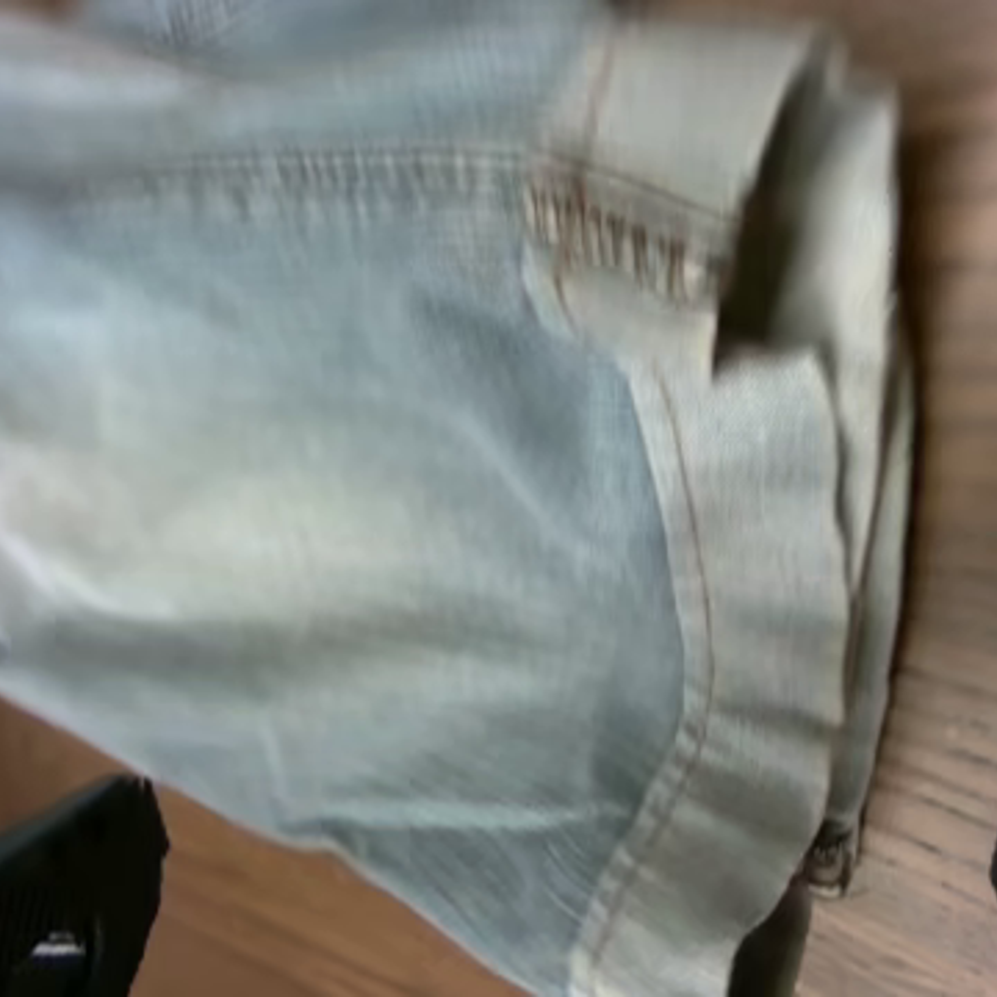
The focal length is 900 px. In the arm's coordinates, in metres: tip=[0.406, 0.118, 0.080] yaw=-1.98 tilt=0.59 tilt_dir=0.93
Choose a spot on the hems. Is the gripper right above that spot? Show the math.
Hems: at (765, 638)
Where the gripper would land: (830, 577)
Gap right in the picture ≈ -0.012 m
Gap up in the picture ≈ -0.016 m
Picture right, in the arm's axes = (cos(yaw), sin(yaw)) = (cos(-1.98), sin(-1.98)) = (-0.398, -0.917)
Picture up, in the arm's axes = (-sin(yaw), cos(yaw)) = (0.917, -0.398)
Move = gap right × picture right + gap up × picture up = -0.012 × (-0.398, -0.917) + (-0.016) × (0.917, -0.398) = (-0.010, 0.017) m
Target = tip + move = (0.406, 0.118) + (-0.010, 0.017) = (0.396, 0.135) m
Distance to move = √((-0.010)² + 0.017²) = 0.01972 m
Lined up (within 0.02 m)? 0.01972 < 0.02, so yes
